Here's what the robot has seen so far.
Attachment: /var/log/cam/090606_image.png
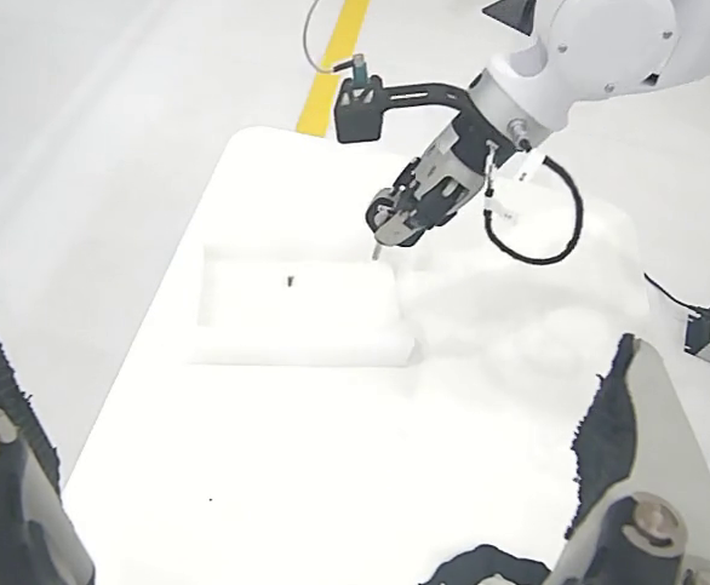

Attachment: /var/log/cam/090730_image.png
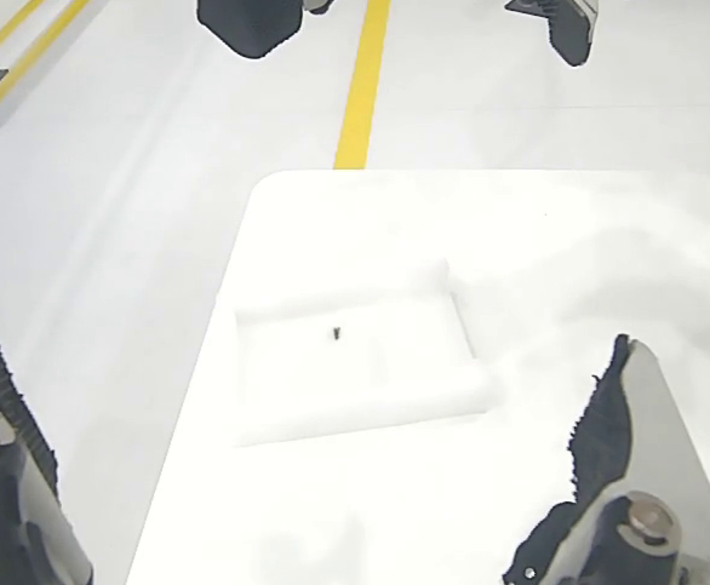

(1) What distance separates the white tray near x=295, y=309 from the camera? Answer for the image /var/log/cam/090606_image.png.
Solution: 67.0 centimetres.
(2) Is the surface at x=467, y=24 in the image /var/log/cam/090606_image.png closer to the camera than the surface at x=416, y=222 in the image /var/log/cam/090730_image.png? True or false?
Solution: False.
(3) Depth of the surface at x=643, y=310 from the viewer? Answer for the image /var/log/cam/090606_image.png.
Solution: 77.2 centimetres.
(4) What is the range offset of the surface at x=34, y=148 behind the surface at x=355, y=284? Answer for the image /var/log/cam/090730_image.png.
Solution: 142.6 centimetres.
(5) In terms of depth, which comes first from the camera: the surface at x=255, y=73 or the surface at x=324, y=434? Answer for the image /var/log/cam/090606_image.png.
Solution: The surface at x=324, y=434.
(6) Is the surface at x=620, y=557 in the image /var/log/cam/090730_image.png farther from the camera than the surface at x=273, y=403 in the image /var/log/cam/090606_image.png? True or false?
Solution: False.
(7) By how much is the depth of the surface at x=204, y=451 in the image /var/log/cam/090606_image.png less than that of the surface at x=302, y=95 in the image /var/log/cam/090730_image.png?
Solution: 156.4 centimetres.
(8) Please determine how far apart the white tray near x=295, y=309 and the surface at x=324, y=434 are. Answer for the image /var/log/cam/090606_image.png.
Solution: 15.0 centimetres.
